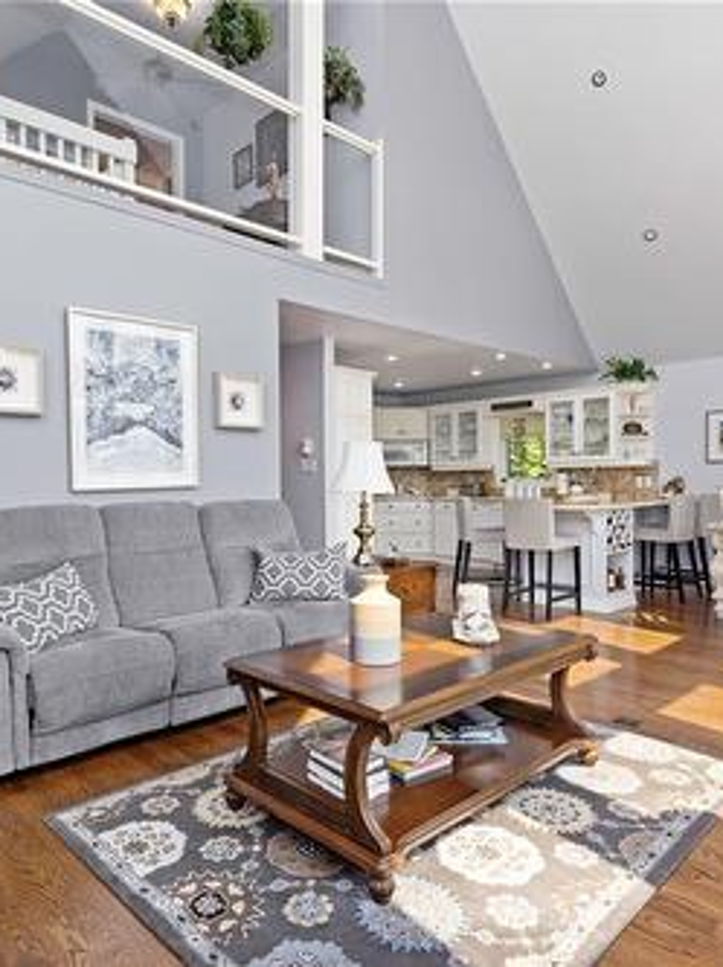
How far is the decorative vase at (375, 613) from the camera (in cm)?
218.2
